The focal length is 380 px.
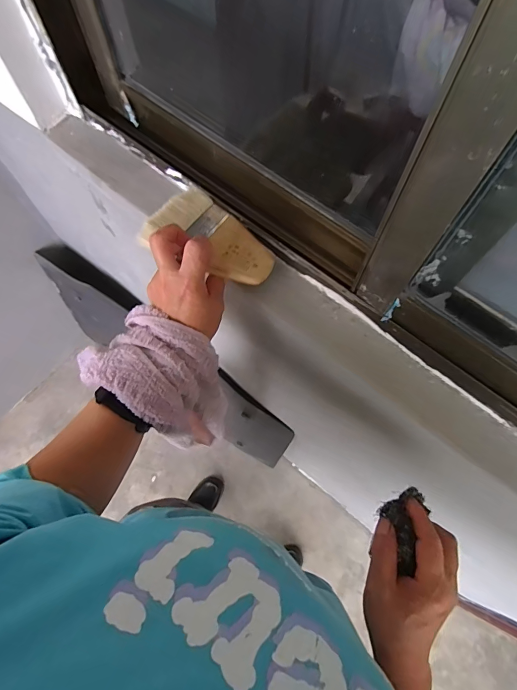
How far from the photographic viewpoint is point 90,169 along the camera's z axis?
0.512 m

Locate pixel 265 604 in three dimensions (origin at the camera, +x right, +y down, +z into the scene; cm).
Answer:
(0.4, 14.5, 21.2)

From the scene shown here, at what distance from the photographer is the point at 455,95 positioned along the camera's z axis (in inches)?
7.80

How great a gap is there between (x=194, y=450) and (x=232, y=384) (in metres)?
0.709

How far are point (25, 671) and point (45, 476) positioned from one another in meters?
0.232

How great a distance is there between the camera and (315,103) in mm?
440

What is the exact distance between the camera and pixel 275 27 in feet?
3.692

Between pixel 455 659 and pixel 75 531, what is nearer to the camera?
pixel 75 531

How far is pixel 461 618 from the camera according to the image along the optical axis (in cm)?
123.1

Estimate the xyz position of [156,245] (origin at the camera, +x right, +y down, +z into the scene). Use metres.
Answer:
(-0.096, -0.093, 0.358)

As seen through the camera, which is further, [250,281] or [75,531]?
[250,281]

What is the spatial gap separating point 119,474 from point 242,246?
0.893 feet

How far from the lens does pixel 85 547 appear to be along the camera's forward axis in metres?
0.199

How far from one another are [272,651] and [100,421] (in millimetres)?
245

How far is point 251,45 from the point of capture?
1.100 m

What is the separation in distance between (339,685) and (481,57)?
31.9 centimetres

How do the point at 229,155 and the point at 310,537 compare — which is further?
the point at 310,537

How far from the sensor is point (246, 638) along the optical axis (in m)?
0.194

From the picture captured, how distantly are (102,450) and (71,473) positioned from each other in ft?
0.106

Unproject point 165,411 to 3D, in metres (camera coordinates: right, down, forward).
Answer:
(-0.092, 0.066, 0.378)

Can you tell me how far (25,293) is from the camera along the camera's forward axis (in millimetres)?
1264

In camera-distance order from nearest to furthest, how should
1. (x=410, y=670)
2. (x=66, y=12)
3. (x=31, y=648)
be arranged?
(x=31, y=648) → (x=410, y=670) → (x=66, y=12)

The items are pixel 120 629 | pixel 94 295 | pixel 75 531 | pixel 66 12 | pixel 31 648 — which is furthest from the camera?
pixel 94 295
